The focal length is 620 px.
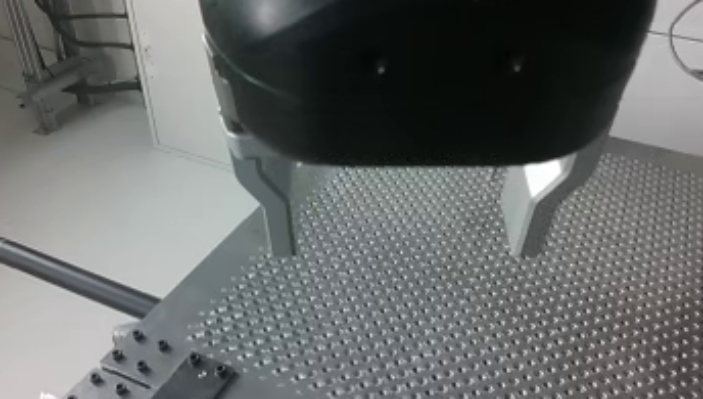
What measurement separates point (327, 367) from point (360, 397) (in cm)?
4.8

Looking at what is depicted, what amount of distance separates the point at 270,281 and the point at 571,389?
0.335 meters

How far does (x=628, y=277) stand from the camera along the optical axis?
2.386 feet

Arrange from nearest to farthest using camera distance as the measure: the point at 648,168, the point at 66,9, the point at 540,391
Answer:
1. the point at 540,391
2. the point at 648,168
3. the point at 66,9

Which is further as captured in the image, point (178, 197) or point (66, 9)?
point (66, 9)

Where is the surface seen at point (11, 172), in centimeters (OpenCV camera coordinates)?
(-108.8, -8.4, 200.9)

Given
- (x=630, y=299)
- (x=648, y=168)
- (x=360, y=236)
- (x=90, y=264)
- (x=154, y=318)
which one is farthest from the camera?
(x=90, y=264)

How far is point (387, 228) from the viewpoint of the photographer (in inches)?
31.09

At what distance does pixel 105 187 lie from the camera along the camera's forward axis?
1.960m

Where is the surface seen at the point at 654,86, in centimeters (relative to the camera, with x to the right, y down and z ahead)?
(66.5, -24.6, 137.1)

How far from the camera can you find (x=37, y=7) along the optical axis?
223.1cm

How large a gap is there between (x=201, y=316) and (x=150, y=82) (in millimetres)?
1482

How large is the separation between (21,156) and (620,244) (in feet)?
6.386

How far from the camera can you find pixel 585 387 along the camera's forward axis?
0.596 metres

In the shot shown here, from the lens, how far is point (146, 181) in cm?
198.7

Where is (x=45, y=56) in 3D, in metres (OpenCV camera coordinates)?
(-1.133, -0.530, 2.344)

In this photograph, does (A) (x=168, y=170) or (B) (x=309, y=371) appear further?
(A) (x=168, y=170)

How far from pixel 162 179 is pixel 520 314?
155.9 cm

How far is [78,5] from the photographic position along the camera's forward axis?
219.5 cm

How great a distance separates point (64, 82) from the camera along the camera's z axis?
7.230 ft

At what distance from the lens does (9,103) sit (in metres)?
2.371

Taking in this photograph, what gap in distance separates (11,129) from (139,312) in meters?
1.831

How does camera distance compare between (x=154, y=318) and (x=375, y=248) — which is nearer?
(x=154, y=318)
